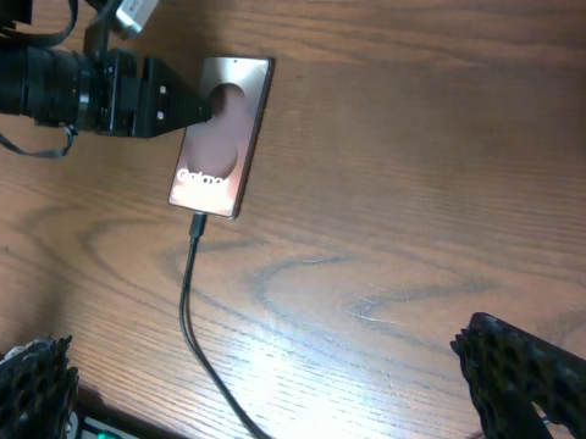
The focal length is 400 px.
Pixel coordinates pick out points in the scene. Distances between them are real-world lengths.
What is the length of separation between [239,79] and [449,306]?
0.929ft

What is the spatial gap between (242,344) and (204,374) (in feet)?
0.163

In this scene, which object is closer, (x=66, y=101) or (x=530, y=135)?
(x=66, y=101)

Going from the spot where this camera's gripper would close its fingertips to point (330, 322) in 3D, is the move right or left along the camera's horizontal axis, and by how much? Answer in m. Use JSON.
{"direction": "right", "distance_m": 0.042}

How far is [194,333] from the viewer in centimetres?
38.1

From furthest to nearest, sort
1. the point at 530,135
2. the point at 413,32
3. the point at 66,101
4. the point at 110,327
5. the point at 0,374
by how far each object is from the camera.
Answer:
the point at 110,327, the point at 413,32, the point at 530,135, the point at 66,101, the point at 0,374

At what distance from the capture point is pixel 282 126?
387mm

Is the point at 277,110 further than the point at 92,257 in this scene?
No

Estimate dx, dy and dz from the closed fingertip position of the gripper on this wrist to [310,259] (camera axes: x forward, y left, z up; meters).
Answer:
(0.271, -0.026, -0.002)

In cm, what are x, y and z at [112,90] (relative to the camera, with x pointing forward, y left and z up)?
(29.4, 14.0, 10.1)

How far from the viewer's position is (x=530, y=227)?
13.04 inches

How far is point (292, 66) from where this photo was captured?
0.393 metres

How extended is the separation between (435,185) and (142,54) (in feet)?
1.131

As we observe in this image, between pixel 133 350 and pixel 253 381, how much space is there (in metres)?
0.132

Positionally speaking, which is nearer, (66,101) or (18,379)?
(18,379)

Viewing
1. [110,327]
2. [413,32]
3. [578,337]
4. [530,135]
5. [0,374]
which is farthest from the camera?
[110,327]

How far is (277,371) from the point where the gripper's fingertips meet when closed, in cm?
28.5

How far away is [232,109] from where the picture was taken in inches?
15.43

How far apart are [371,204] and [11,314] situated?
1.403 feet

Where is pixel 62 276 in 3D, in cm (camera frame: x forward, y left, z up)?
(42.4, 26.2, -6.5)

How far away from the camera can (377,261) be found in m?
0.353

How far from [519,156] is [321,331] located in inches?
8.57

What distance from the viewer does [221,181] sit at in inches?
15.18

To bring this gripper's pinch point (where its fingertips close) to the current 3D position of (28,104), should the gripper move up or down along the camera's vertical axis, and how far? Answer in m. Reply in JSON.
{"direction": "up", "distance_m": 0.120}

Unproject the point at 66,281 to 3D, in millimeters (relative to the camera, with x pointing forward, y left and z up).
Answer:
(422, 256, -70)

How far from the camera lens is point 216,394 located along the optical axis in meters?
0.370

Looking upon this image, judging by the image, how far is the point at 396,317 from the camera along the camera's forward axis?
13.55 inches
